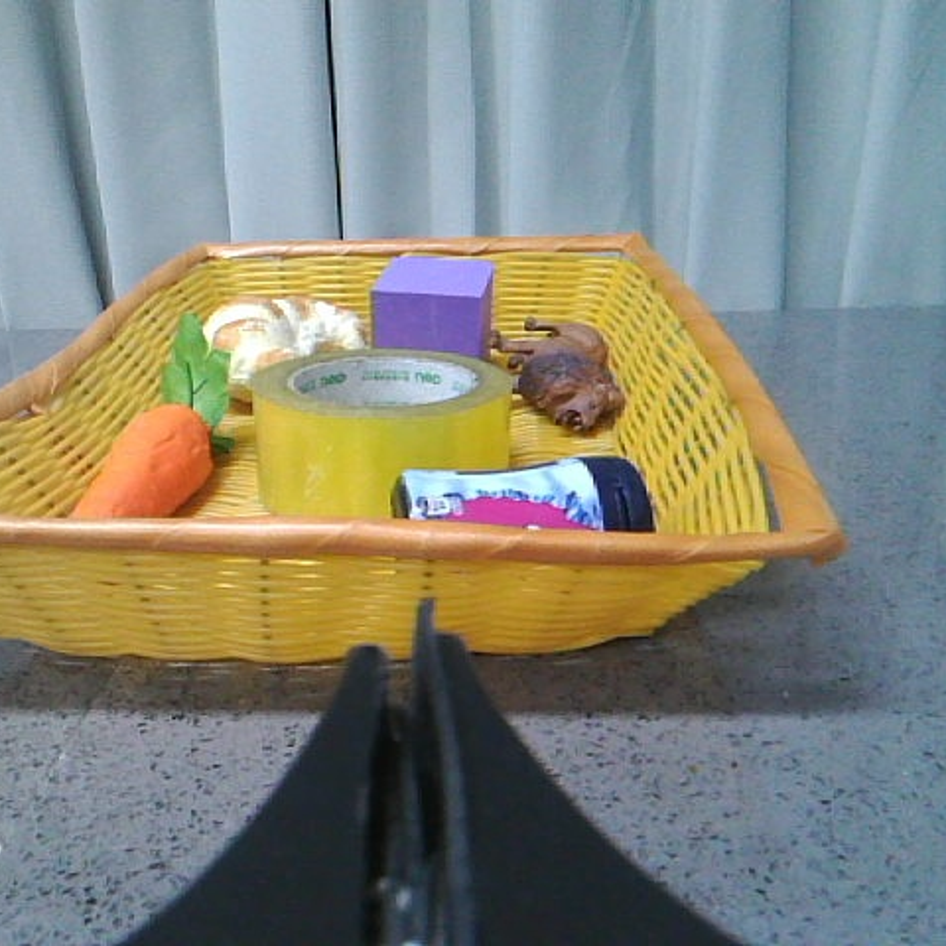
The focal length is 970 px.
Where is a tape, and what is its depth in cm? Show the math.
Location: (345, 418)
Endpoints: (257, 433), (507, 433)
Apparent span = 507 − 257 = 250 px
Actual span ≈ 10.1 cm
Depth = focal length × actual span ÷ apparent span = 970 × 10.1 ÷ 250 = 39.2 cm
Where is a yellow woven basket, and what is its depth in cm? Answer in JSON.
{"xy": [359, 590], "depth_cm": 27.1}
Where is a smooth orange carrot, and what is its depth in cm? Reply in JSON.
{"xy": [156, 464], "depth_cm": 39.2}
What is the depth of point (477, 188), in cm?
73.8
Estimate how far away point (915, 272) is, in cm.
72.5
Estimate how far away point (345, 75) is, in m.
0.706
